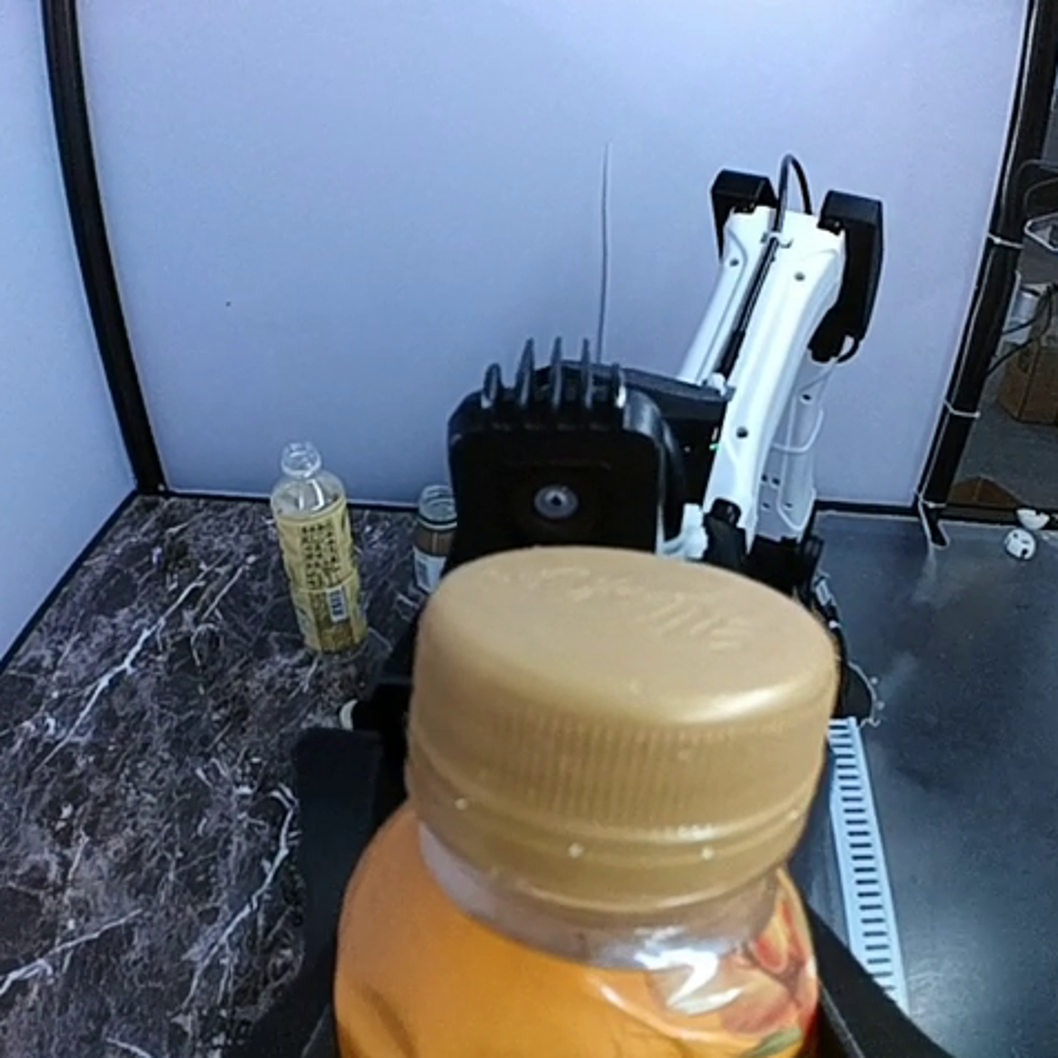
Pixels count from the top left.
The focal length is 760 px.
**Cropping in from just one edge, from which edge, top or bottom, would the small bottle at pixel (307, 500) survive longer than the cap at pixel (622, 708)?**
Bottom

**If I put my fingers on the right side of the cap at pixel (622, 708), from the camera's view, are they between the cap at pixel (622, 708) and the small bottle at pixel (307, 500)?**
No

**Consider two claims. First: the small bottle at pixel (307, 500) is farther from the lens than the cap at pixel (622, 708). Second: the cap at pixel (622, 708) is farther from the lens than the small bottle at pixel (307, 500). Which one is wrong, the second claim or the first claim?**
The second claim

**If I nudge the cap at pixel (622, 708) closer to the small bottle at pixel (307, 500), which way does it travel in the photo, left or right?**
Left

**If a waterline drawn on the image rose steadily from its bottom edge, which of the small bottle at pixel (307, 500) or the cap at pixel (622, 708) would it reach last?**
The small bottle

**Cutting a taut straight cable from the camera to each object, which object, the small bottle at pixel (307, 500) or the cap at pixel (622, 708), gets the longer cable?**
The small bottle

